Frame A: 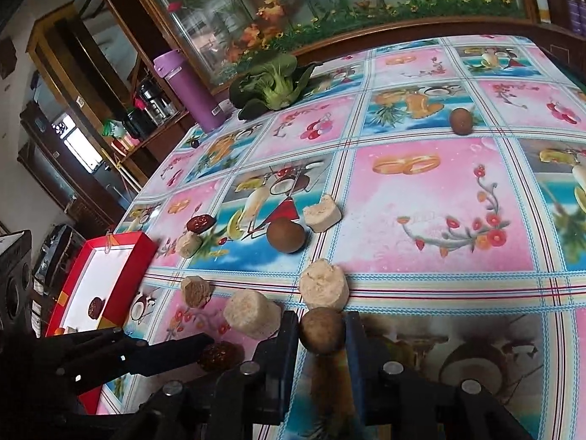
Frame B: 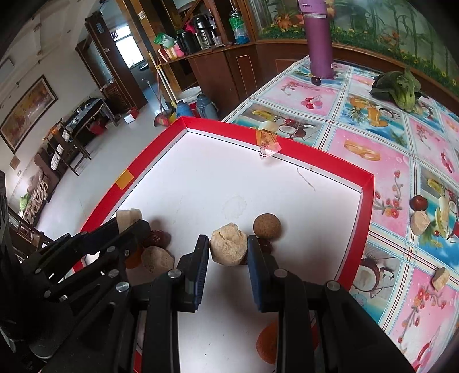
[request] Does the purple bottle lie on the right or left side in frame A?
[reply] left
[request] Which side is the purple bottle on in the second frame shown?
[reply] right
